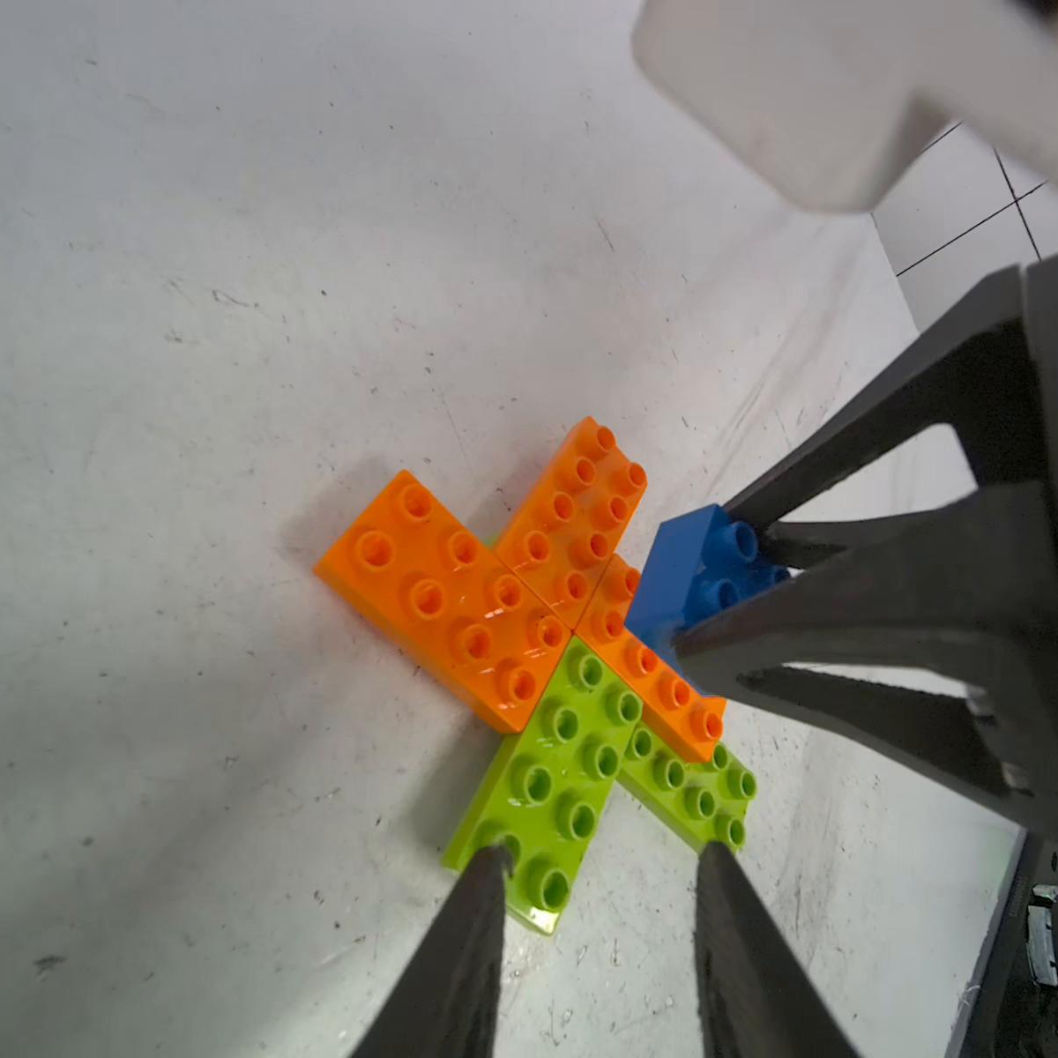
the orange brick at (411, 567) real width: 3.1 cm
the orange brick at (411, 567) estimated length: 6.0 cm
